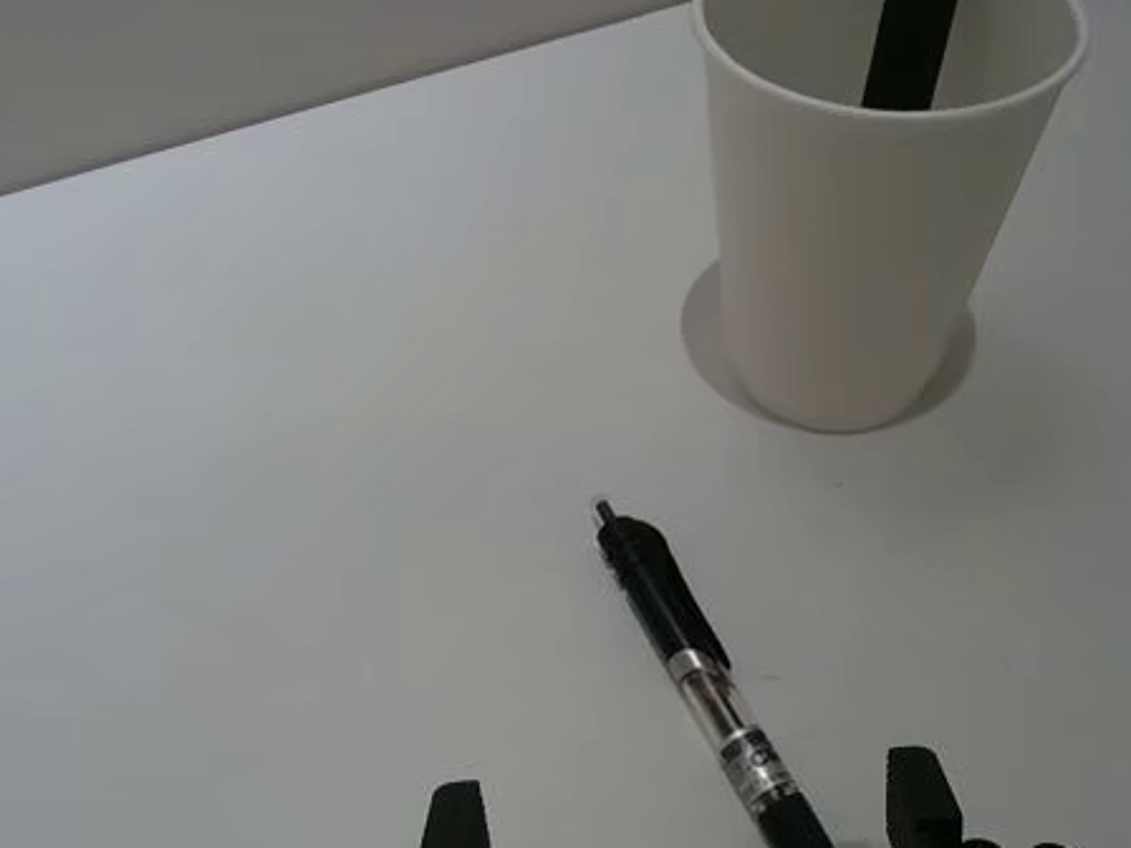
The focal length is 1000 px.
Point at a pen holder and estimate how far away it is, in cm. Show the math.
Location: (884, 205)
Endpoints: (712, 162), (1035, 146)
Span in the image = sqrt((1035 - 712)^2 + (162 - 146)^2) = 323 px
Physical span: about 7.1 cm
Distance = focal length * physical span / span in the image = 1000 * 7.1 / 323 = 22.0 cm
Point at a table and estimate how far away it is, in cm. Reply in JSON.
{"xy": [218, 508], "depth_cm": 27.0}
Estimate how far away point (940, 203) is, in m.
0.21
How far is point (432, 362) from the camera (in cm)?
30.5
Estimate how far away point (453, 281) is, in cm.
32.8
